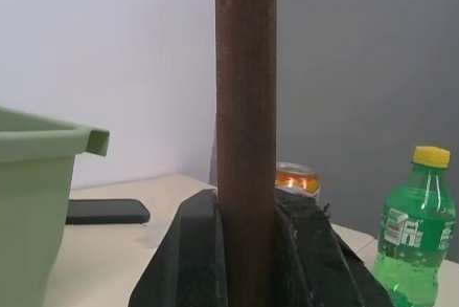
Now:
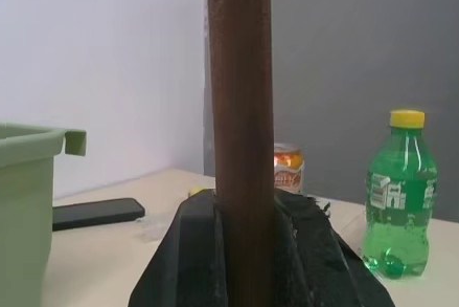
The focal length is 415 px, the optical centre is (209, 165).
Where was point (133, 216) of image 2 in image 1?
[138, 219]
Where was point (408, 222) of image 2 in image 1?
[419, 260]
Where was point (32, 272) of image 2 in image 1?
[40, 270]
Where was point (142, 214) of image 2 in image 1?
[148, 218]
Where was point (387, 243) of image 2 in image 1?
[396, 279]
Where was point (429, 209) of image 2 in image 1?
[443, 250]
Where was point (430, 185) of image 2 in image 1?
[448, 227]
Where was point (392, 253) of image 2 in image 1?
[400, 289]
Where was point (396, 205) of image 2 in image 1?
[411, 243]
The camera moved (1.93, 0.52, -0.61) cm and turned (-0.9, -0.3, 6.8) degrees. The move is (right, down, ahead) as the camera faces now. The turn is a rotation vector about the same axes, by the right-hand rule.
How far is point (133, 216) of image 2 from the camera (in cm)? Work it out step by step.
Match in image 1: (138, 219)
Lens distortion: small
With the camera's turn undone = (138, 219) rotated by (0.9, 0.3, -6.8) degrees = (147, 220)
Disparity in x = 147 - 133 = 14 px
Pixels from centre = 147 - 209 = -62 px
Depth = (focal length * move right - pixels from centre * move ahead) / disparity = (415 * 1.93 - (-62) * (-0.61)) / 14 = (800.95 - 37.82) / 14 = 763.13 / 14 = 54.5 cm
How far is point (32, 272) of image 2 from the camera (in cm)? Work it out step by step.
Match in image 1: (40, 270)
Lens distortion: small
With the camera's turn undone = (40, 270) rotated by (0.9, 0.3, -6.8) degrees = (56, 282)
Disparity in x = 56 - 32 = 24 px
Pixels from centre = 56 - 209 = -153 px
Depth = (focal length * move right - pixels from centre * move ahead) / disparity = (415 * 1.93 - (-153) * (-0.61)) / 24 = (800.95 - 93.33) / 24 = 707.62 / 24 = 29.5 cm
